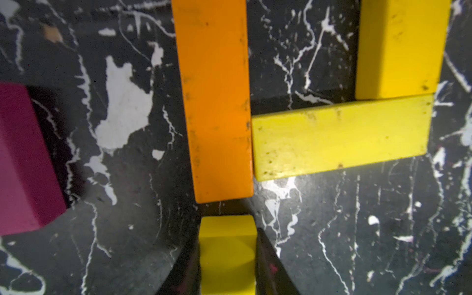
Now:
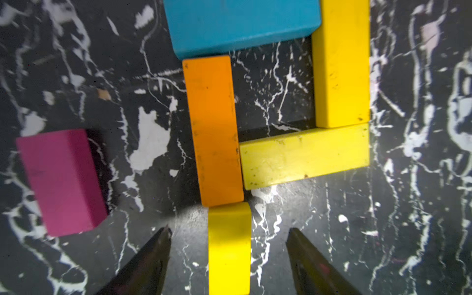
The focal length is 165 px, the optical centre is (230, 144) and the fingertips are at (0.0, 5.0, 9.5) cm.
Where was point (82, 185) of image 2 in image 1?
[20, 169]
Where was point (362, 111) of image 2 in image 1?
[430, 77]
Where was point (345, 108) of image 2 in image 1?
[407, 69]
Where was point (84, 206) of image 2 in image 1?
[25, 199]
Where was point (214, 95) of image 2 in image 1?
[217, 38]
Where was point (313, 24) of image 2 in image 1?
out of view
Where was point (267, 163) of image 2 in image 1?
[289, 145]
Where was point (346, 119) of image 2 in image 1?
[405, 86]
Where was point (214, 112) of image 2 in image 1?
[216, 64]
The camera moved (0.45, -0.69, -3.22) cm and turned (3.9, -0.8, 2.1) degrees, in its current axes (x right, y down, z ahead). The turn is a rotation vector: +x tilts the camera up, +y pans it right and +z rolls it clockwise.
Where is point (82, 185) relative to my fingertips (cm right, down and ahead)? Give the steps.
Same point in image 1: (20, 169)
Lens distortion: small
Corrected for the turn = (20, 169) rotated by (-3.9, 0.8, -2.1) degrees = (24, 188)
Parallax in x = 24 - 82 = -58 px
Pixels from centre = 24 - 230 = -206 px
Depth = (focal length × move right - pixels from centre × move ahead) / parallax = (165 × 0.45 - (-206) × (-3.22)) / (-58) = (74.25 - 663.32) / (-58) = -589.07 / (-58) = 10.2 cm
Right of the camera = (x - centre x) × depth / focal length = (82 - 230) × 10.2 / 165 = -9.1 cm
Down from the camera = (y - centre y) × depth / focal length = (185 - 144) × 10.2 / 165 = 2.5 cm
From the fingertips = (right, down, depth) - fingertips = (-9.1, 2.5, 10.2) - (0.0, 5.0, 9.5) = (-9.1, -2.5, 0.7) cm
Would closing now pinch that exact spot? no
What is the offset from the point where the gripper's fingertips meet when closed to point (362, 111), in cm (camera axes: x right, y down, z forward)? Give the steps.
Same point in image 1: (430, 77)
Lens distortion: small
Corrected for the turn = (430, 77) rotated by (-3.9, 0.8, -2.1) degrees = (428, 82)
Parallax in x = 428 - 362 = 66 px
Pixels from centre = 428 - 230 = 198 px
Depth = (focal length × move right - pixels from centre × move ahead) / parallax = (165 × 0.45 - 198 × (-3.22)) / 66 = (74.25 - (-637.56)) / 66 = 711.81 / 66 = 10.8 cm
Right of the camera ≈ 8.7 cm
Down from the camera ≈ -2.0 cm
From the fingertips = (right, down, depth) - fingertips = (8.7, -2.0, 10.8) - (0.0, 5.0, 9.5) = (8.7, -7.0, 1.3) cm
Would closing now pinch that exact spot? no
